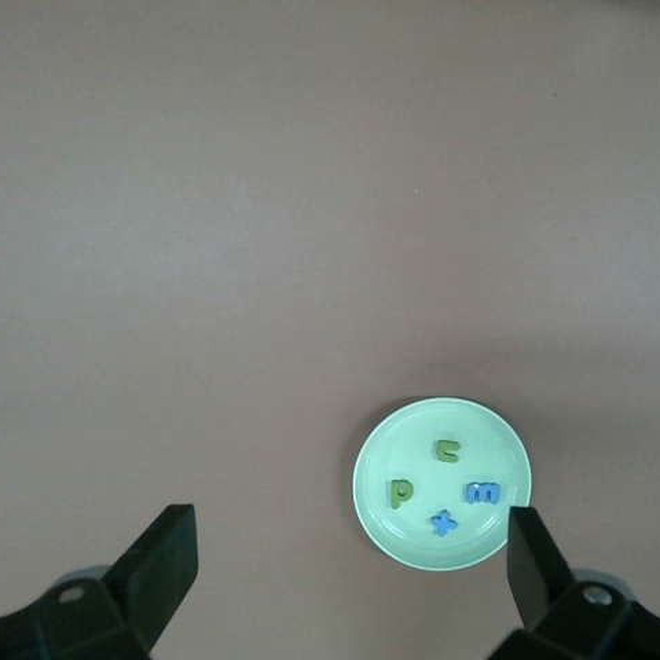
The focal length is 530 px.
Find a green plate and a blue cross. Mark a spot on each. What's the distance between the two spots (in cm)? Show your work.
Green plate: pixel (443, 468), depth ≈ 61.0 cm
Blue cross: pixel (443, 521), depth ≈ 60.9 cm
Offset across the image ≈ 6.1 cm
Depth offset = 61.0 − 60.9 = 0.1 cm
Distance = √(offset across the image² + depth offset²) = √(6.1² + 0.1²) = 6.1 cm
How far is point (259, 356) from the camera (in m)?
0.60
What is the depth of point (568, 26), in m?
0.58
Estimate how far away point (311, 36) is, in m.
0.57
